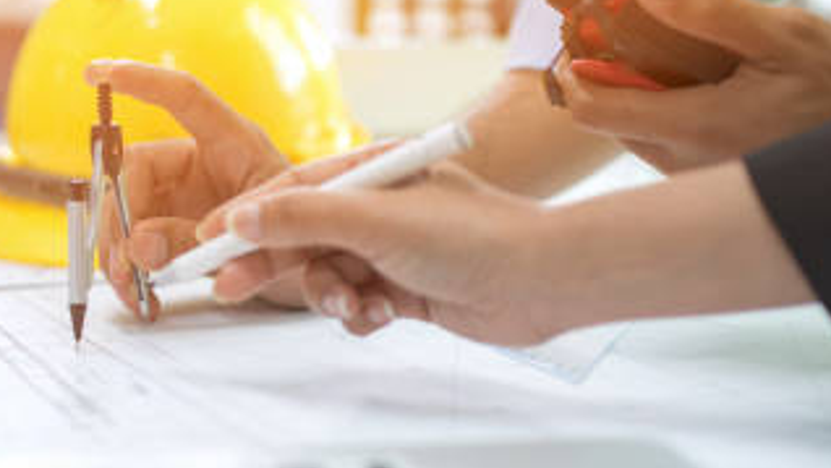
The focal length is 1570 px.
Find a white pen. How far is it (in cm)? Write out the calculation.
Position in the image: (343, 181)
Endpoints: (152, 283), (466, 129)
Span in pixels = √((466 − 152)² + (283 − 129)²) = 350 px
Physical span ≈ 14.3 cm
Distance = focal length × physical span / span in pixels = 1570 × 14.3 / 350 = 64.1 cm
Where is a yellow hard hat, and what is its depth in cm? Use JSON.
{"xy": [160, 30], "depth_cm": 97.6}
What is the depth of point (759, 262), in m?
0.610
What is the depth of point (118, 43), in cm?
98.3
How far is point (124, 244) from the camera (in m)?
0.806
